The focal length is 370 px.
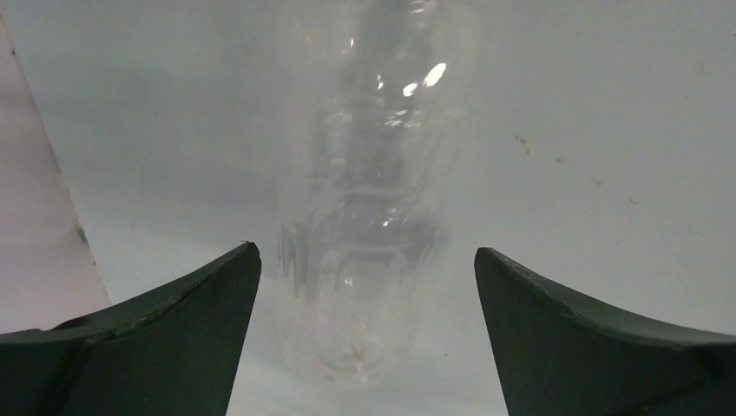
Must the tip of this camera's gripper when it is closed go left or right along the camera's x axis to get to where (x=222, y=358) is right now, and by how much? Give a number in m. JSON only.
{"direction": "left", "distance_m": 0.042}

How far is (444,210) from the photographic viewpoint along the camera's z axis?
0.166m

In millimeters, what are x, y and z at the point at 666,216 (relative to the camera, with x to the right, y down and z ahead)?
(108, 3, 136)

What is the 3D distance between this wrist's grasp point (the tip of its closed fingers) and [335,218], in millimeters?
45

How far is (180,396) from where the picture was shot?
0.290 feet

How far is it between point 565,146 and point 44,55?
280mm

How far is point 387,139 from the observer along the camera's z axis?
16.1 cm

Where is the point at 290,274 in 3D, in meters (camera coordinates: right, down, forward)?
(-0.047, 0.039, 0.220)

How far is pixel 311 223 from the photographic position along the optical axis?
7.75 inches

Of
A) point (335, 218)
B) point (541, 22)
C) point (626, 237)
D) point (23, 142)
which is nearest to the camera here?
point (541, 22)

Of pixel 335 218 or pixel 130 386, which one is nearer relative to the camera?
pixel 130 386

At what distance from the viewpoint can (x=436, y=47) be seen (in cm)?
13.8

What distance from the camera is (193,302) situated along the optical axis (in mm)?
95

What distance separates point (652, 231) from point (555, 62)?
0.074m

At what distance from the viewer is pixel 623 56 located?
0.119m

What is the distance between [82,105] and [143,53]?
0.227 ft

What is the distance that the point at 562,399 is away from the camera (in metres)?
0.080

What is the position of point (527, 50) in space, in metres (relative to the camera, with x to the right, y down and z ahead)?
(0.054, -0.055, 0.128)

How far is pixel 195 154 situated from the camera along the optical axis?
8.09 inches

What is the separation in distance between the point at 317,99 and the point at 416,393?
0.592ft

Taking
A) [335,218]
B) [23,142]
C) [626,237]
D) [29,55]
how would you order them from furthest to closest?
[23,142], [29,55], [335,218], [626,237]

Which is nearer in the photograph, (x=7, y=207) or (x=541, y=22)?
(x=541, y=22)

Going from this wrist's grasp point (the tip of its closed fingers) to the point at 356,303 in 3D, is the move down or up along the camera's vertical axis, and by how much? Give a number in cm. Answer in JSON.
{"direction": "down", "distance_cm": 3.6}

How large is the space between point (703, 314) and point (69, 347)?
0.657 ft

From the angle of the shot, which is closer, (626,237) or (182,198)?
(626,237)

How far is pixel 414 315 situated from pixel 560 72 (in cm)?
13.3

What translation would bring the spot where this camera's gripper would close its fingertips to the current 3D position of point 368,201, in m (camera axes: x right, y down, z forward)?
(0.001, -0.021, 0.029)
